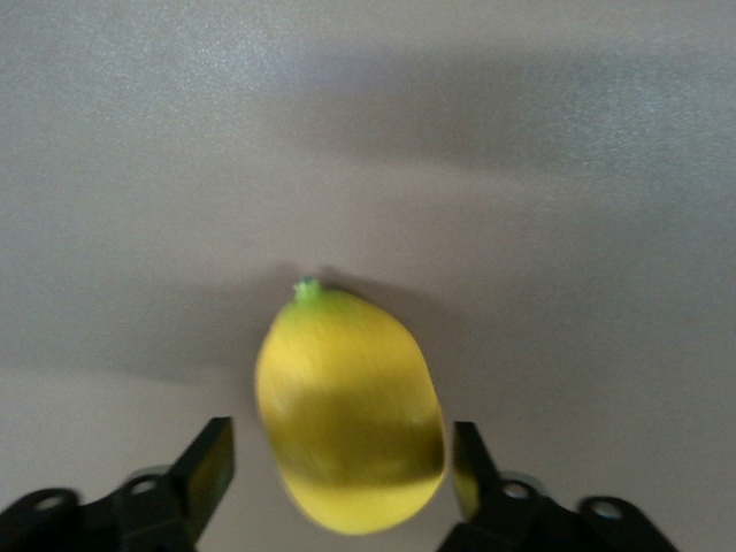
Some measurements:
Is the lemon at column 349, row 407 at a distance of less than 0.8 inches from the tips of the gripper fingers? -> no
